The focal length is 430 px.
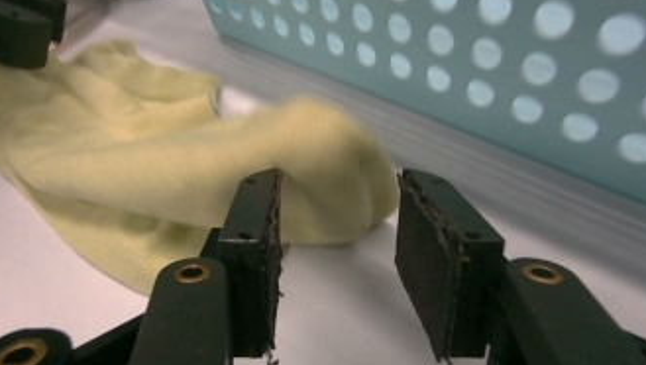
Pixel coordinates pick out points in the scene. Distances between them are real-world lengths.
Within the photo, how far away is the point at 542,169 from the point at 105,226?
0.153 meters

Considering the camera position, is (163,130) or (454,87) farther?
(163,130)

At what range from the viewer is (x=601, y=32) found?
102 mm

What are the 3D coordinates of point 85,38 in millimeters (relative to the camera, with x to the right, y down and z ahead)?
(-143, -87, 247)

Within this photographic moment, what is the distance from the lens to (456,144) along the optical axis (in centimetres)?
15.6

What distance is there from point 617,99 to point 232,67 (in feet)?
0.512

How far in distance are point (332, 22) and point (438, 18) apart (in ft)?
0.148

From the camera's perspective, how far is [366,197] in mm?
115

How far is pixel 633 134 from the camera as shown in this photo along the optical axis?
116 millimetres

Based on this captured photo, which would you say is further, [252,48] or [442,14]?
[252,48]

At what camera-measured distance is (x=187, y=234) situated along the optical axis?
14.0cm

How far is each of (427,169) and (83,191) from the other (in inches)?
4.78

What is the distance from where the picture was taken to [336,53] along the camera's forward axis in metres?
0.171

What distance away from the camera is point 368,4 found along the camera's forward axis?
14.2cm

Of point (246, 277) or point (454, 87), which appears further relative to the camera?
point (454, 87)

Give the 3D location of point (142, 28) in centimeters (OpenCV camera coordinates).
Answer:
(-10.6, -9.1, 24.4)

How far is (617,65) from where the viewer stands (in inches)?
4.16
